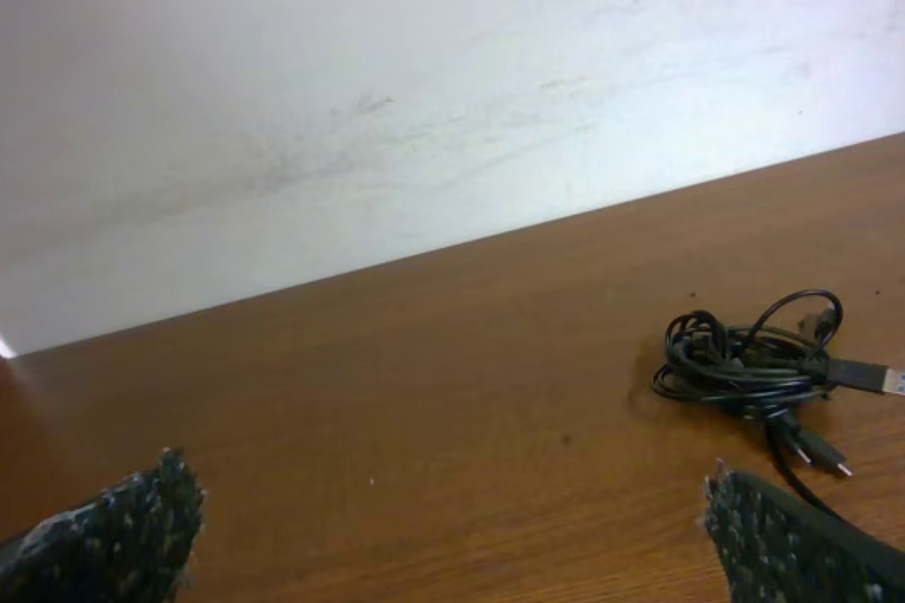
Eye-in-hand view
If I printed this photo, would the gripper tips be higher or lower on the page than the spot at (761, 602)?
higher
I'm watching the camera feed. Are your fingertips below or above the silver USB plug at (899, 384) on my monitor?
below
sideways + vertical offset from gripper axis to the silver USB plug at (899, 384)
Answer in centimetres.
right 25.0; down 10.7
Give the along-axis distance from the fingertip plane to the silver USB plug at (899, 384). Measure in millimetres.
188
